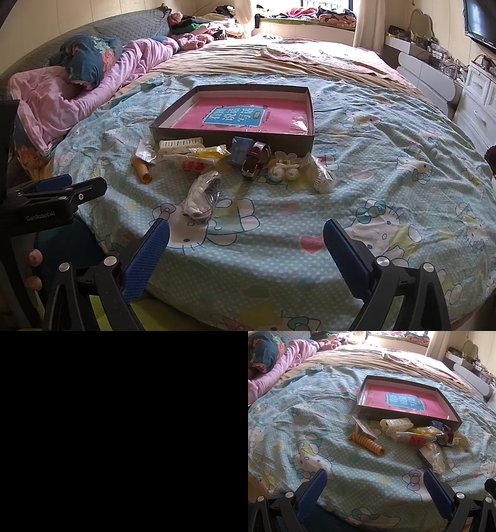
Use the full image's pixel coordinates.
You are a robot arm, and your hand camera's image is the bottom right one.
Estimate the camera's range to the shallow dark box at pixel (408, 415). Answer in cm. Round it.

about 27 centimetres

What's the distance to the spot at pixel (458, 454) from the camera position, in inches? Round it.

about 9 inches

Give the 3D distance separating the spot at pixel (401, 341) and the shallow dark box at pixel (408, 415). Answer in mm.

about 2858 millimetres

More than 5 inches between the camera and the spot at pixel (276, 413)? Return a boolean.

true

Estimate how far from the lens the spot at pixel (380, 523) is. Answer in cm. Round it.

about 16 centimetres

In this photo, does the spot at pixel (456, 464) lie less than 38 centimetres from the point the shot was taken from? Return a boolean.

true

